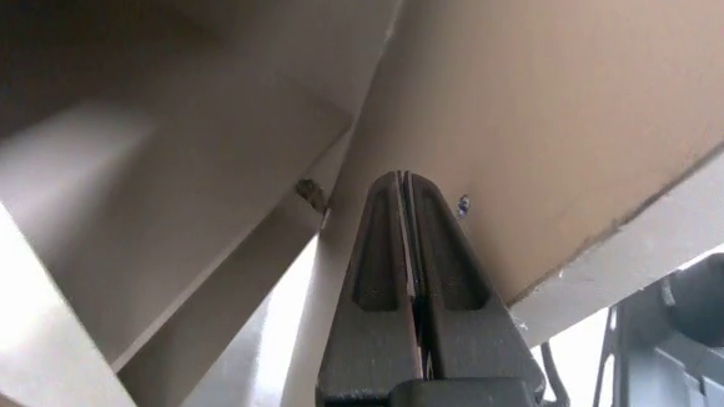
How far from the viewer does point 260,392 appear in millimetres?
707

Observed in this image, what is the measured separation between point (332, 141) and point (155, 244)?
0.229 metres

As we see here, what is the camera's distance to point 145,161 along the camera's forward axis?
1.353 ft

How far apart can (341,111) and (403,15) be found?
16.1 centimetres

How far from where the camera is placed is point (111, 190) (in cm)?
38.6

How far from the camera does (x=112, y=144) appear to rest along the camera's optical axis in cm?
41.3

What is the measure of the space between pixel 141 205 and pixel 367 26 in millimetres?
294

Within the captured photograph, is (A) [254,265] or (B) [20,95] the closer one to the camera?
(B) [20,95]

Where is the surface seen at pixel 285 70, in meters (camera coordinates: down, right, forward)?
(-0.170, -0.098, 0.528)

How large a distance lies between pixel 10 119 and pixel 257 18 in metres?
0.270

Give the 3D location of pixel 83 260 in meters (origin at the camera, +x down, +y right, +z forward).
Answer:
(0.047, -0.232, 0.345)

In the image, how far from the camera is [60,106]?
42.0 cm

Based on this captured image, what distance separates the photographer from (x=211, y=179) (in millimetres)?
425

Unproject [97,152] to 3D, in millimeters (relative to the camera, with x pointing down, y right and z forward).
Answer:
(-49, -256, 403)

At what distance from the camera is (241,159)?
45.0 centimetres

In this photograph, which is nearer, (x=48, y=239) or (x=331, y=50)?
(x=48, y=239)

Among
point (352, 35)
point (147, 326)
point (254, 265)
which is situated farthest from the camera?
point (254, 265)

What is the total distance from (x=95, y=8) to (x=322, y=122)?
312mm

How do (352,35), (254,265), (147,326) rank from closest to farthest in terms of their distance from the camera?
(147,326) → (352,35) → (254,265)

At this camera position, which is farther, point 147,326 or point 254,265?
point 254,265

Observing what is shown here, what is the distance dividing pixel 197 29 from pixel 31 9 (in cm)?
17.7

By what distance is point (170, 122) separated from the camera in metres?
0.447

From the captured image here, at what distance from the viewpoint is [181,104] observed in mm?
466
